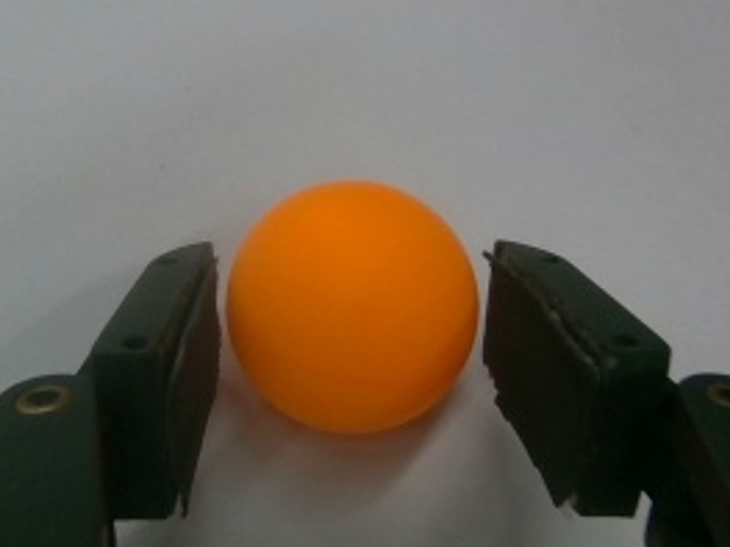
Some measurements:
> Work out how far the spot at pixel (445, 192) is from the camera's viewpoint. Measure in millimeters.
143 mm
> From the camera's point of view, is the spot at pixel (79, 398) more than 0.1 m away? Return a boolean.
false
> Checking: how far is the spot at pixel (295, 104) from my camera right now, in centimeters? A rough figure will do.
15 cm
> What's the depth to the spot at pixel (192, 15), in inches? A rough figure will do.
6 in
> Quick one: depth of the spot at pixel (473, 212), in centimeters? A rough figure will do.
14 cm
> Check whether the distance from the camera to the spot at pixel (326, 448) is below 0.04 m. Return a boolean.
false
